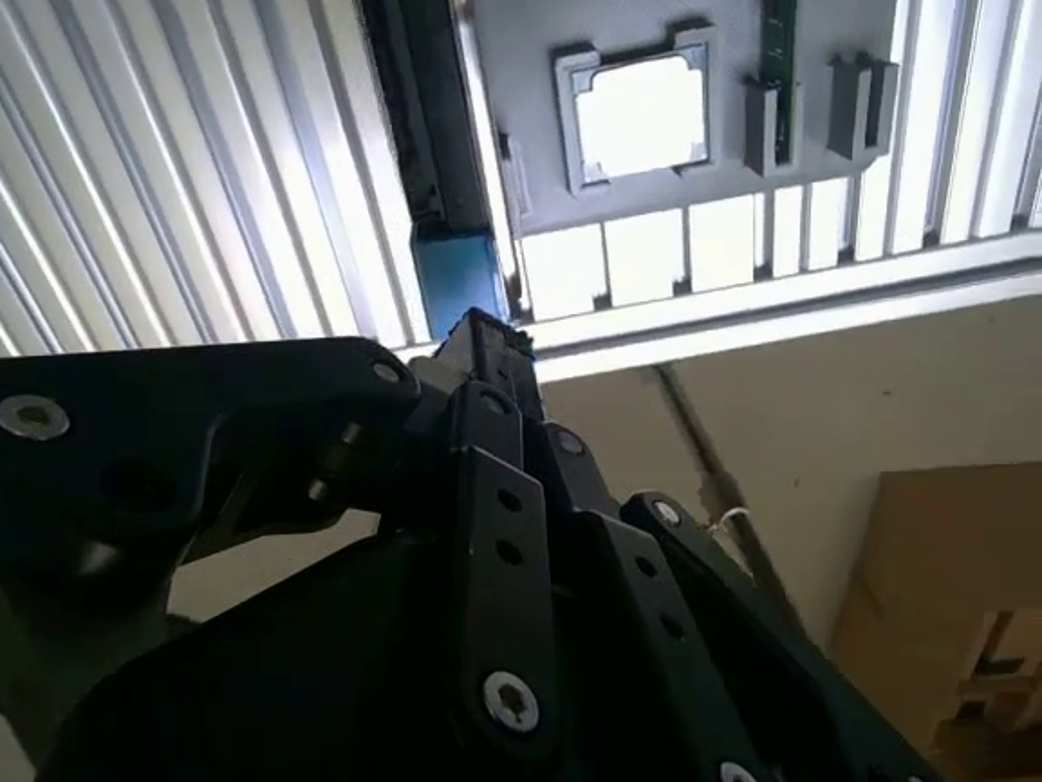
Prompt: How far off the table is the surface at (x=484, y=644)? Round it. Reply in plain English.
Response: Its height is 27 cm.

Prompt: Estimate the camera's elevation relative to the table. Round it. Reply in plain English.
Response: It's 32 cm up.

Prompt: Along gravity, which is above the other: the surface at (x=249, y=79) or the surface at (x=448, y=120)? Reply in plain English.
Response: It's the surface at (x=448, y=120).

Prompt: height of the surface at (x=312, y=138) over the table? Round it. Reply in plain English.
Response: Its height is 0 cm.

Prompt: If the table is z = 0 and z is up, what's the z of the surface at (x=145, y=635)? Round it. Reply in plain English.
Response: It's 27 cm up.

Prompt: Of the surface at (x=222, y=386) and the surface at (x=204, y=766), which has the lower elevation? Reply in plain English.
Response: The surface at (x=222, y=386) is lower.

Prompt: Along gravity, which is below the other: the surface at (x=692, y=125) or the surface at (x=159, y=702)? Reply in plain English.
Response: It's the surface at (x=692, y=125).

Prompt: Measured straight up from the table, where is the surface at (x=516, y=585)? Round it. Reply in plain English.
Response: Its height is 26 cm.

